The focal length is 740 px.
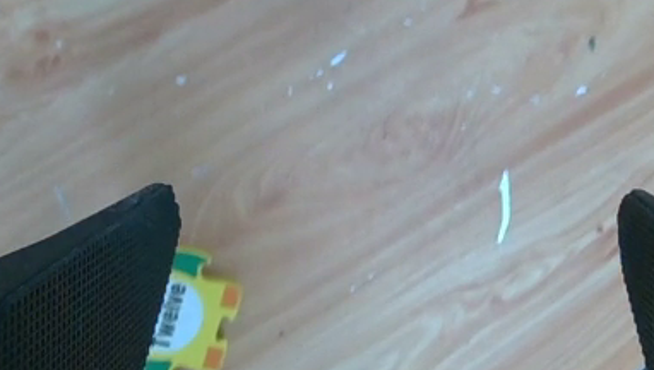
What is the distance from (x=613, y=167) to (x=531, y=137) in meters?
0.048

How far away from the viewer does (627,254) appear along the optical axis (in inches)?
5.51

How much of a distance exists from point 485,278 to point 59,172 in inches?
7.70

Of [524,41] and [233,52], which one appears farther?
[524,41]

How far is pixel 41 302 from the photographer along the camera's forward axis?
3.90 inches

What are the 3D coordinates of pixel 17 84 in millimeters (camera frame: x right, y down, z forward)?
(-126, -42, 312)

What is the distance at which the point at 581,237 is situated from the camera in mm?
363

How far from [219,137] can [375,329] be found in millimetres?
111

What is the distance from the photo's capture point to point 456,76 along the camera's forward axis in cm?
34.8

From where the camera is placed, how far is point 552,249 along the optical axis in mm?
360

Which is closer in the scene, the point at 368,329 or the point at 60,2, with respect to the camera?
the point at 60,2

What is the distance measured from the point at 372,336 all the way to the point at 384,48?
132 millimetres

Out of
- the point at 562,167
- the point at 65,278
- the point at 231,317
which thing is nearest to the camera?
the point at 65,278

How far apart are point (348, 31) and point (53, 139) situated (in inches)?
5.28

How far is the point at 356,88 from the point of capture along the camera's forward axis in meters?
0.339

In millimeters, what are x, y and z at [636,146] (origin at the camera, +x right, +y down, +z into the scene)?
(160, -20, 368)

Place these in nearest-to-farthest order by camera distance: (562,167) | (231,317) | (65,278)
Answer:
1. (65,278)
2. (231,317)
3. (562,167)

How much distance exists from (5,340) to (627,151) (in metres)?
0.337

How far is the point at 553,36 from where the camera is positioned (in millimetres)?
358

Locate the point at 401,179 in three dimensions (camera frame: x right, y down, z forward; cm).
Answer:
(3.5, -0.3, 34.4)

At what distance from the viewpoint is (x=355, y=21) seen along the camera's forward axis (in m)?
0.338

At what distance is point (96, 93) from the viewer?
0.318 meters

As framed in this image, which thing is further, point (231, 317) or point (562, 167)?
point (562, 167)
